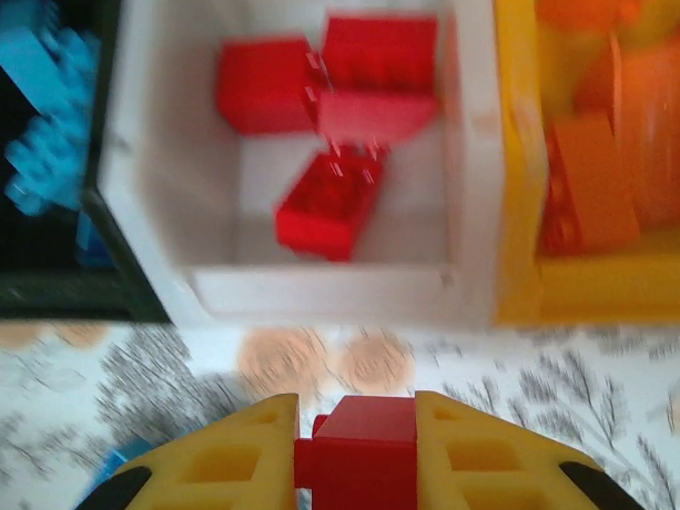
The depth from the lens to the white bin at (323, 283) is 6.0 inches.
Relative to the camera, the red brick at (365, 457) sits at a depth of 3.1 inches.
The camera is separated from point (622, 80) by 6.1 inches.
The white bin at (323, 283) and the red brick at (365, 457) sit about 3.2 inches from each other.
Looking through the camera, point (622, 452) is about 6.4 inches away.
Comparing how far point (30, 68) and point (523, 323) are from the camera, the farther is point (30, 68).
